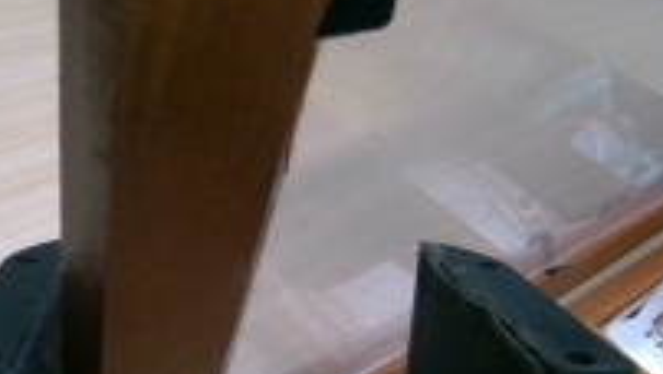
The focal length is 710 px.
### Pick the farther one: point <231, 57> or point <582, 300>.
point <582, 300>

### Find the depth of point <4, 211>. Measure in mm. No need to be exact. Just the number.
221

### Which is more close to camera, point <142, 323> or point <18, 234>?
point <142, 323>

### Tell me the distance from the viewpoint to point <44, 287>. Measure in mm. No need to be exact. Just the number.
80

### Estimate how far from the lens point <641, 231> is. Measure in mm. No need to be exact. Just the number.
208

